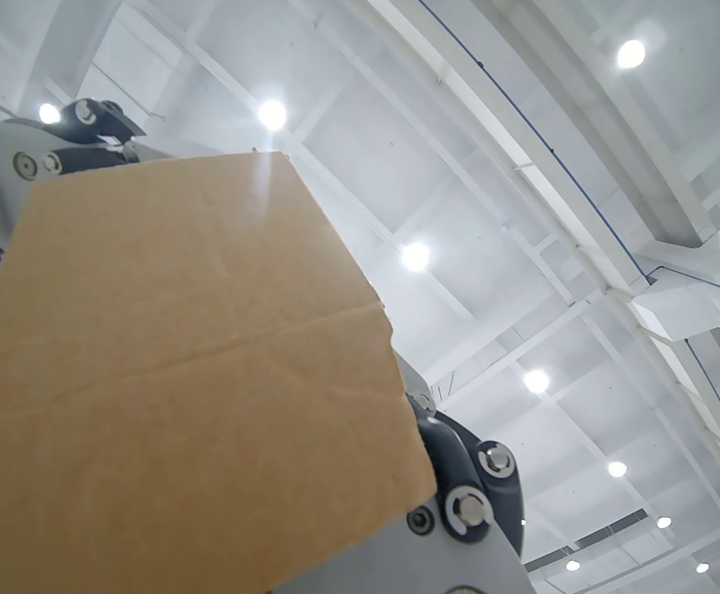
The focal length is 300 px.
the point at (634,325) or the point at (579,583) nearer to camera Answer: The point at (634,325)
Distance of the point at (319,31) from the lens? No need to be exact. Answer: Around 18 ft
Depth of the point at (462,414) from the viewer? No need to be exact. Answer: Around 22 ft
What's the camera depth reading for the point at (602,551)? No need to be exact. Answer: Around 20 ft
